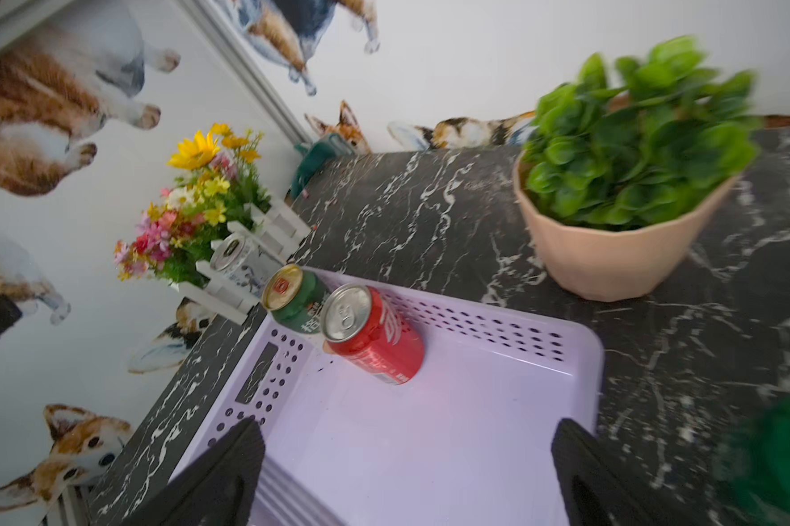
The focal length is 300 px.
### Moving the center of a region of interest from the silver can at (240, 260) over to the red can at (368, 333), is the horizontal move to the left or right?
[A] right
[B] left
A

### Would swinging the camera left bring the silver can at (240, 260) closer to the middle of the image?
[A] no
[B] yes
B

